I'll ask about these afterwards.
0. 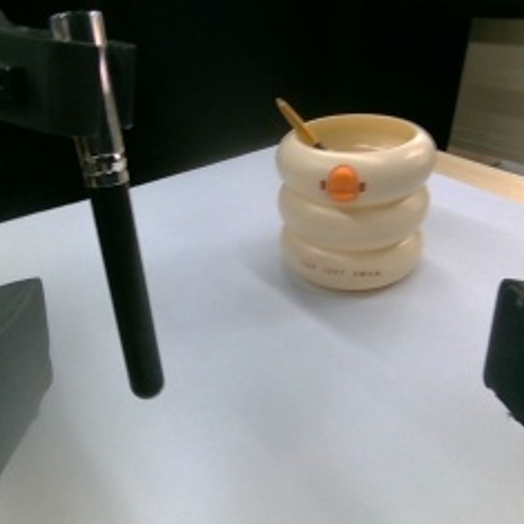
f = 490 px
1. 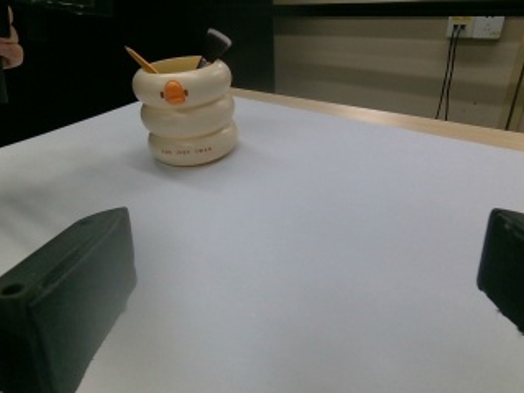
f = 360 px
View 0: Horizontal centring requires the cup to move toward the left.
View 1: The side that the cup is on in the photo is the left.
